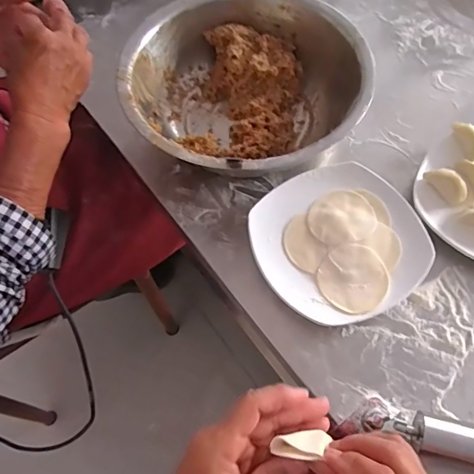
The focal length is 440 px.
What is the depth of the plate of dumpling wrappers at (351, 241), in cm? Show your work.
Edge pixels: (269, 286), (408, 203)
Real span ≈ 17.7 cm
Span in the image = √((408 − 269)² + (286 − 203)²) = 162 px
Distance from the camera = focal length × real span / span in the image = 440 × 17.7 / 162 = 48.1 cm
